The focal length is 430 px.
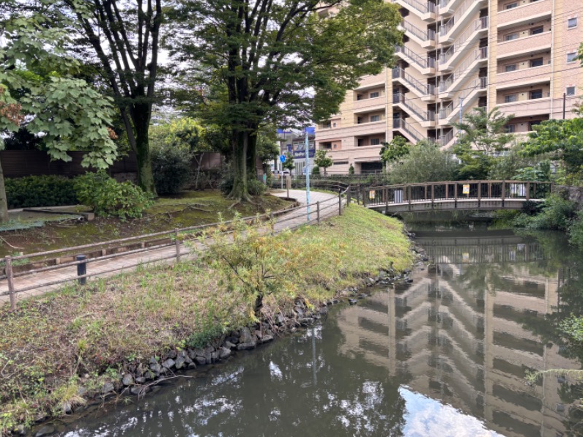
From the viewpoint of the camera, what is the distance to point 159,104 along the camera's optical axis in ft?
56.4

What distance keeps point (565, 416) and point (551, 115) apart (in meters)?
32.0

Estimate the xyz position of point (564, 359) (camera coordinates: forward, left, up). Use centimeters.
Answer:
(829, -528, -272)

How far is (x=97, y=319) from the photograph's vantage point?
7.50m

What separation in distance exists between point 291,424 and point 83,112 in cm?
808

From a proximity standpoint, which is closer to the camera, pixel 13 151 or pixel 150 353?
pixel 150 353

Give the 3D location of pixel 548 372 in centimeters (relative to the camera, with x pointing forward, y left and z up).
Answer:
(762, -458, -274)

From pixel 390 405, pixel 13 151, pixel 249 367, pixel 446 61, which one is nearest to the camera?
pixel 390 405

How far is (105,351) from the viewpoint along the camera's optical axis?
7.09m

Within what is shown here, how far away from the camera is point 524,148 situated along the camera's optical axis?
21512 mm

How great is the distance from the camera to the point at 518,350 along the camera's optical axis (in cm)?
875

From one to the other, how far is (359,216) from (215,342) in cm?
1200

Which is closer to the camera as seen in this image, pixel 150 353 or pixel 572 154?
pixel 150 353

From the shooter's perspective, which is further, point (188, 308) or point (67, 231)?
point (67, 231)

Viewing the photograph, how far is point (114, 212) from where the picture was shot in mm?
13266

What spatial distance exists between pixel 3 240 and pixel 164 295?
4841 millimetres

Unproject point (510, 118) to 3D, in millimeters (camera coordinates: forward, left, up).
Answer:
(31665, -16176, 7422)

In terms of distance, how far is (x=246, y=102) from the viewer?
632 inches

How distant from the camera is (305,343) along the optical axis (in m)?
9.21

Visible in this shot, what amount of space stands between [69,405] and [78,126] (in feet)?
21.2

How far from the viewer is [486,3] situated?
115 feet

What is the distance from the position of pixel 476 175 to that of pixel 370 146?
19.1 m

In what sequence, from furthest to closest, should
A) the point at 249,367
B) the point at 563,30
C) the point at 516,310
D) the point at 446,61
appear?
the point at 446,61
the point at 563,30
the point at 516,310
the point at 249,367
